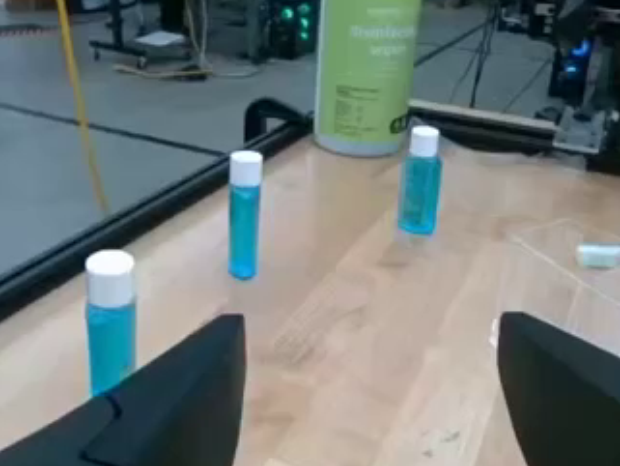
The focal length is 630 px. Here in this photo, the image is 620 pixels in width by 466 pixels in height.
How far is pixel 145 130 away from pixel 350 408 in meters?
3.219

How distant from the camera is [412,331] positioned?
1.398 feet

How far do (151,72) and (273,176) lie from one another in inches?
160.32

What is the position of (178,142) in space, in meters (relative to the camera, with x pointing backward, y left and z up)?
(-3.208, 0.675, 0.468)

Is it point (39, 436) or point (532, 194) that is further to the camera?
point (532, 194)

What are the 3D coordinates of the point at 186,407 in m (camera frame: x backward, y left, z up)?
(-0.074, 0.015, -0.020)

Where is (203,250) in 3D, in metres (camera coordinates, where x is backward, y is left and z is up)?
(-0.511, 0.087, -0.014)

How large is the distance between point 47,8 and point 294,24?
7.480 ft

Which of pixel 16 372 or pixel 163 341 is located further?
pixel 163 341

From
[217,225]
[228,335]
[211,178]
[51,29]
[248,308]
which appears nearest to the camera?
[228,335]

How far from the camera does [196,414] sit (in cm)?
7.7

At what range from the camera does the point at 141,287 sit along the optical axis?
46.0 centimetres

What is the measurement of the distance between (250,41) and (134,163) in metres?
2.262

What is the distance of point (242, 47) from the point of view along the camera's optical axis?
506.2 centimetres

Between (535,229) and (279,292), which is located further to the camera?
(535,229)

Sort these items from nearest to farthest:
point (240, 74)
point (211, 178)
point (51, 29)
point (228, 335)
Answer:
point (228, 335) → point (211, 178) → point (240, 74) → point (51, 29)

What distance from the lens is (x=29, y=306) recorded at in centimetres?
43.1

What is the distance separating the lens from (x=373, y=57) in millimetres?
659

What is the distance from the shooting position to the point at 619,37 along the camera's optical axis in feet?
1.741

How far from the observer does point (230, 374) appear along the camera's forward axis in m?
0.093

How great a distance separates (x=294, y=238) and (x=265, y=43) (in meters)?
4.744

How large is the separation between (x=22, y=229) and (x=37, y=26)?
12.193 feet

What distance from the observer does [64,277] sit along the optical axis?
0.456 metres
